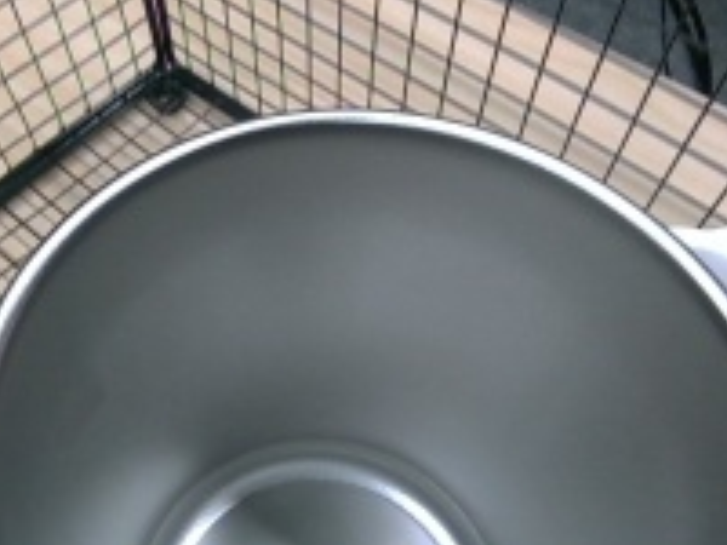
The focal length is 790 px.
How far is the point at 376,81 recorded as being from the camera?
1.042 feet

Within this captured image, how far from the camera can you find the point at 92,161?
0.948 feet

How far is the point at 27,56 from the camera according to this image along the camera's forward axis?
31.5cm

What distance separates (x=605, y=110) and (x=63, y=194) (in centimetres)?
20.7

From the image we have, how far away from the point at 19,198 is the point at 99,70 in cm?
6.7

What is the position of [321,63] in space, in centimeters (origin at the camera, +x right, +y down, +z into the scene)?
(-1.7, -8.4, 31.9)

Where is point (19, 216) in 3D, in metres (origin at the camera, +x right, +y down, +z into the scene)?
(-0.123, -0.020, 0.273)

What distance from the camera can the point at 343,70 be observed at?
298 millimetres

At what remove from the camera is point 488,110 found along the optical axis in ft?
1.029

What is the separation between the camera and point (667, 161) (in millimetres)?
301

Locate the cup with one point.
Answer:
[387, 405]

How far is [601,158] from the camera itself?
303 millimetres

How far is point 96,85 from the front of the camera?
0.296 metres
